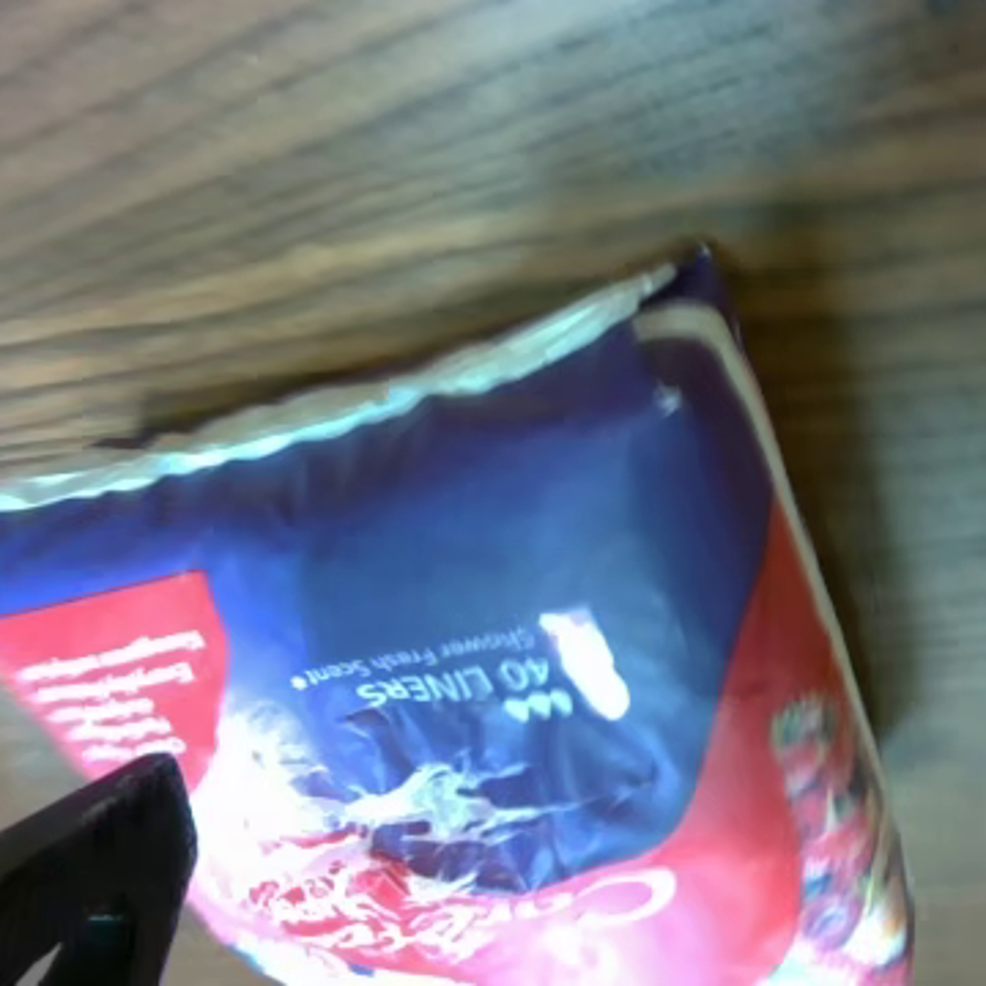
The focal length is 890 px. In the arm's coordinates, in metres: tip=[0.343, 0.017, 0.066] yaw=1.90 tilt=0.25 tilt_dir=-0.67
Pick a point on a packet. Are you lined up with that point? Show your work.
Packet: at (434, 598)
Where the gripper would land: (631, 692)
Gap right in the image ~ -0.026 m
Gap up in the image ~ 0.009 m
Image right, in the arm's axes = (cos(yaw), sin(yaw)) = (cos(1.90), sin(1.90)) = (-0.323, 0.946)
Image up, in the arm's axes = (-sin(yaw), cos(yaw)) = (-0.946, -0.323)
Move = gap right * image right + gap up * image up = -0.026 * (-0.323, 0.946) + 0.009 * (-0.946, -0.323) = (0.000, -0.028) m
New position = tip + move = (0.343, 0.017) + (0.000, -0.028) = (0.343, -0.011) m
Length of the move = sqrt(0.000**2 + (-0.028)**2) = 0.028 m
Lined up (within 0.02 m)? 0.028 >= 0.02, so no
